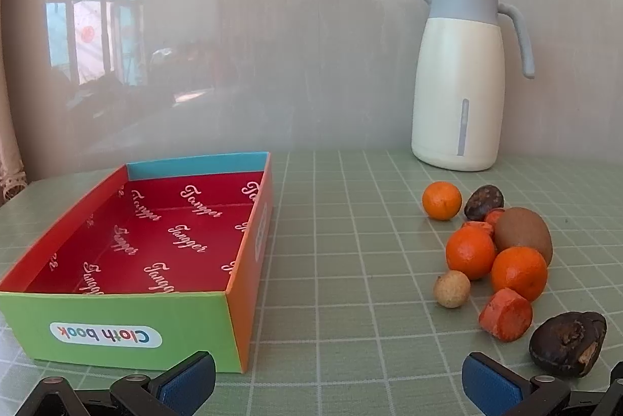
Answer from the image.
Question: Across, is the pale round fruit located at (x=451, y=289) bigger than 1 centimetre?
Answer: Yes.

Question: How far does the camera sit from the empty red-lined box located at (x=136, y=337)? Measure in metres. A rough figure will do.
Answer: 0.18 metres.

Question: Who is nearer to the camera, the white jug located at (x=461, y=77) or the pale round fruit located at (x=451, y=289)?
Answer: The pale round fruit.

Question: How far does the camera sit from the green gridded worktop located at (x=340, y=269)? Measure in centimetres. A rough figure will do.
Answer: 30 centimetres.

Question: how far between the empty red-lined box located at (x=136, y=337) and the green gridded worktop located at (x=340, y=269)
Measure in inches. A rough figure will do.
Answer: 6 inches.

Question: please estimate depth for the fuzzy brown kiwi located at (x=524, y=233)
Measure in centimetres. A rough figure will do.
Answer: 27 centimetres.

